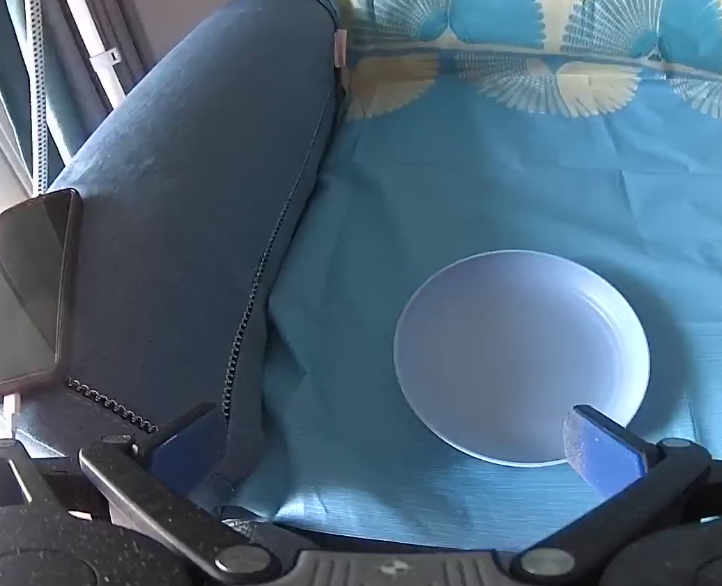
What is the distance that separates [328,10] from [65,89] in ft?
1.557

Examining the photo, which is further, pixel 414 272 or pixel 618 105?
pixel 618 105

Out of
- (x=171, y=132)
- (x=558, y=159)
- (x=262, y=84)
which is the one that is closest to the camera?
(x=171, y=132)

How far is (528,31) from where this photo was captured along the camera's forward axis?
61.4 centimetres

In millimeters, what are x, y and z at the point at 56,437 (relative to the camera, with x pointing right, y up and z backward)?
(-166, -78, -239)

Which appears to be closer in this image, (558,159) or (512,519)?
(512,519)

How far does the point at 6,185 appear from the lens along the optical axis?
91.6cm

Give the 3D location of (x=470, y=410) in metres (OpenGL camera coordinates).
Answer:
(0.077, -0.084, -0.358)

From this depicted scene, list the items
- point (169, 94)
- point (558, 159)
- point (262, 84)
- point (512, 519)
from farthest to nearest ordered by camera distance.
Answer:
point (558, 159)
point (262, 84)
point (169, 94)
point (512, 519)

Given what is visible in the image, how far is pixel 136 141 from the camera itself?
0.380 m

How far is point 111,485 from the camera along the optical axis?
0.078m

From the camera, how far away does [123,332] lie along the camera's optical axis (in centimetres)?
28.9

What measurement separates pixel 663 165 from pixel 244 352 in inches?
19.24

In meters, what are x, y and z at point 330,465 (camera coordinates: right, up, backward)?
(-0.022, -0.117, -0.337)

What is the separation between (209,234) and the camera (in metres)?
0.373

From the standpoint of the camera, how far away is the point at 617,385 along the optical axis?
34.4cm

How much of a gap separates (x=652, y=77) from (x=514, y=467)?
1.932 ft

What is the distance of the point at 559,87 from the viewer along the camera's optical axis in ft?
2.057

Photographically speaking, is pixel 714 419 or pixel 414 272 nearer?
pixel 714 419

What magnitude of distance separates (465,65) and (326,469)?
0.572 metres

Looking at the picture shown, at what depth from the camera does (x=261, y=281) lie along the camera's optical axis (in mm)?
435

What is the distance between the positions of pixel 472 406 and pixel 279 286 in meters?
0.202

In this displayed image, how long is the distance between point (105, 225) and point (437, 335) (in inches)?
10.13
